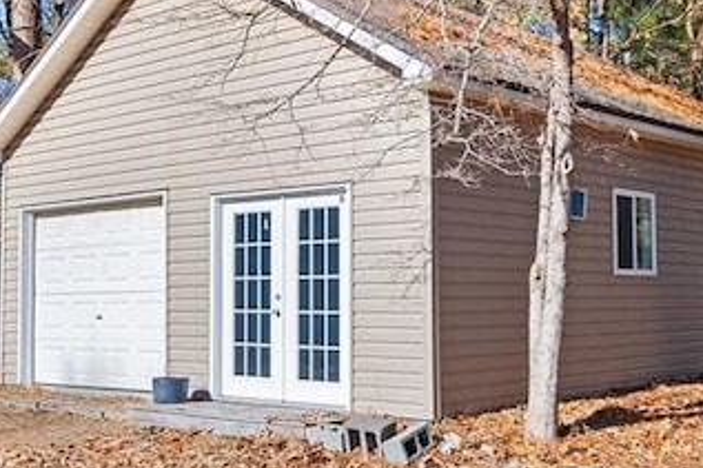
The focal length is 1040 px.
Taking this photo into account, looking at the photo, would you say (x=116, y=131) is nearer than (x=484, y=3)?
No

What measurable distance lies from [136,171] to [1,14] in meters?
15.1

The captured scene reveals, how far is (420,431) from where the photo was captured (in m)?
8.04

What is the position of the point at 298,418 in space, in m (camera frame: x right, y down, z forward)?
(-0.46, 1.60, 9.09)

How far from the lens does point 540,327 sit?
8.40m

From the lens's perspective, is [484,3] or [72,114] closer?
[484,3]

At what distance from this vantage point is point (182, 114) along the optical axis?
1149 centimetres

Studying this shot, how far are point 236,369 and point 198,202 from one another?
6.01 ft

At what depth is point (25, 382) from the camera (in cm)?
1335

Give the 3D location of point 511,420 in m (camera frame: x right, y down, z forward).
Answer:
(1.42, 1.65, 9.29)

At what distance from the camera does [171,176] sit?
37.8ft

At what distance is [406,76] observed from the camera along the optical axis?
30.1 ft

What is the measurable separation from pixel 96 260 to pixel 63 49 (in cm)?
257

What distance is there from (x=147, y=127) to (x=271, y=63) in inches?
81.2

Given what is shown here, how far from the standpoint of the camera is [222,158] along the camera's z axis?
433 inches

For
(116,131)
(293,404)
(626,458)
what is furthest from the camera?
(116,131)

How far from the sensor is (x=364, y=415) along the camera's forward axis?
9.20m

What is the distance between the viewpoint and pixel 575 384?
11.0 metres

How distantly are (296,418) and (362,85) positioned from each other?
3131 millimetres

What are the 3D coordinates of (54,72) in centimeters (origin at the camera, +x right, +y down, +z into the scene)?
(-366, -200, 1278)

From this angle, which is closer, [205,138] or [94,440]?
[94,440]

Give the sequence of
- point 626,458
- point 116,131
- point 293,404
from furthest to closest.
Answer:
point 116,131 → point 293,404 → point 626,458

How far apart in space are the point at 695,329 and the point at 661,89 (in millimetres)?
4021
